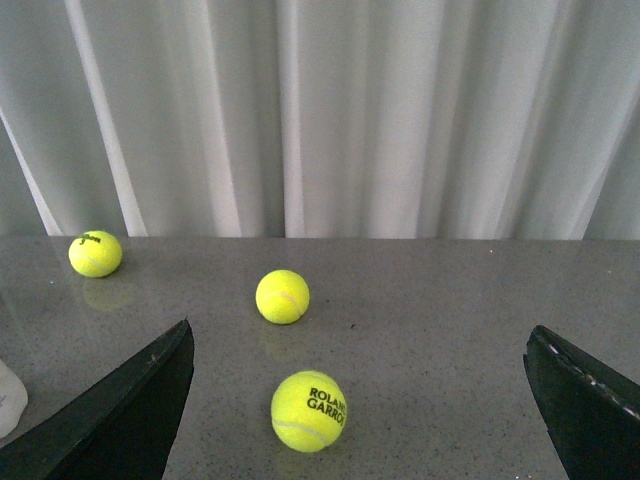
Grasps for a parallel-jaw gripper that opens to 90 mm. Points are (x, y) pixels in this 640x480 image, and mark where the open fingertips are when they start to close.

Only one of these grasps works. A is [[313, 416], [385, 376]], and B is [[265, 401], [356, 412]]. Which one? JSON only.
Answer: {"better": "B", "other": "finger_hits_object"}

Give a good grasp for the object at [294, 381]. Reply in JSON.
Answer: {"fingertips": [[259, 415], [358, 413]]}

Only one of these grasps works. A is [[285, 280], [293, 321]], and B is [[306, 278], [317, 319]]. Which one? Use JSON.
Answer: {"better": "A", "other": "slips"}

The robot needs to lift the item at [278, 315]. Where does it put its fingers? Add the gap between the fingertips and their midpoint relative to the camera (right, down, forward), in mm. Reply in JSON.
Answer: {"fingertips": [[256, 311], [312, 290]], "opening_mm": 80, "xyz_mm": [-43, 70, 502]}

